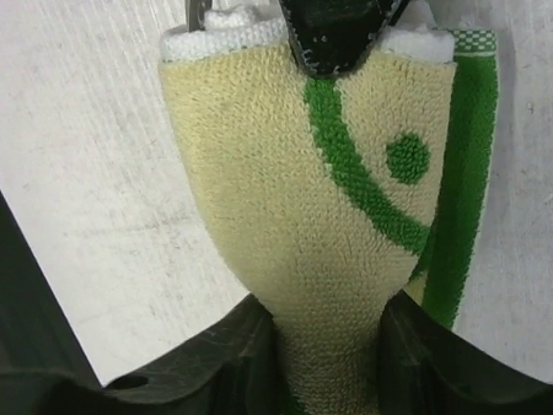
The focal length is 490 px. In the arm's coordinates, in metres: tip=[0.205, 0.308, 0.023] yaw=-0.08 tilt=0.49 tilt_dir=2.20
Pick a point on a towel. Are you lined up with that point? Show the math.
Towel: at (323, 181)
Where the gripper would land: (340, 254)
Offset right in the image ≈ 0.011 m, ignoring height (the point only appears left of the landing spot because of the viewpoint)
Offset up in the image ≈ 0.048 m
Image right, in the arm's axes = (cos(yaw), sin(yaw)) = (cos(-0.08), sin(-0.08)) = (0.997, -0.080)
Image up, in the arm's axes = (-sin(yaw), cos(yaw)) = (0.080, 0.997)
Move = offset right × image right + offset up × image up = 0.011 × (0.997, -0.080) + 0.048 × (0.080, 0.997) = (0.015, 0.047) m
Target = tip + move = (0.205, 0.308) + (0.015, 0.047) = (0.220, 0.355) m
Distance to move = √(0.015² + 0.047²) = 0.049 m
Lined up (within 0.02 m)? 0.049 ≥ 0.02, so no
